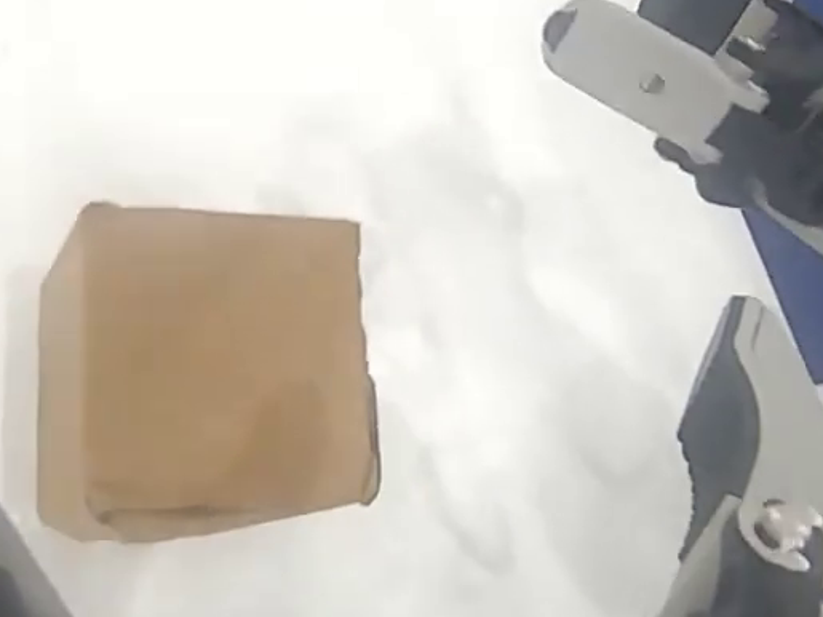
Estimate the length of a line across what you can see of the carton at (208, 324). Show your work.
True span ≈ 8.3 cm
Edges: (208, 211), (208, 534)
Apparent span = 534 - 211 = 323 px
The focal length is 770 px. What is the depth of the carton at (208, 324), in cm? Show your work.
Depth = focal length · true span / apparent span = 770 · 8.3 / 323 = 19.8 cm
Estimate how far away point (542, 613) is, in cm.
33.2
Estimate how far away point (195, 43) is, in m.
0.319
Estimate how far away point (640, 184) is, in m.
0.444
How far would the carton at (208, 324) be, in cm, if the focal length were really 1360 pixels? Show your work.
Depth = focal length · true span / apparent span = 1360 · 8.3 / 323 = 34.9 cm
